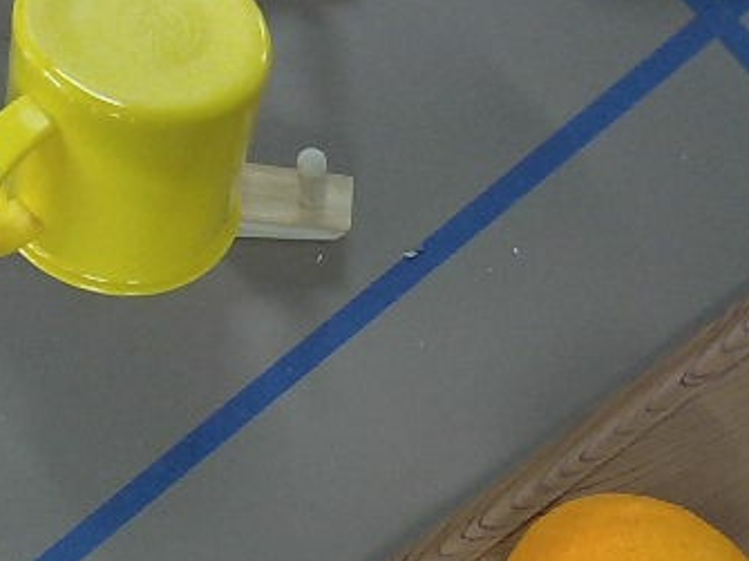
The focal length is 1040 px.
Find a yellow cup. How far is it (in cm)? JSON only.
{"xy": [103, 177], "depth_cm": 26.2}
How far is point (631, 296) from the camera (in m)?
0.354
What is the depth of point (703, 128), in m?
0.358
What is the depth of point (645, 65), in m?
0.361
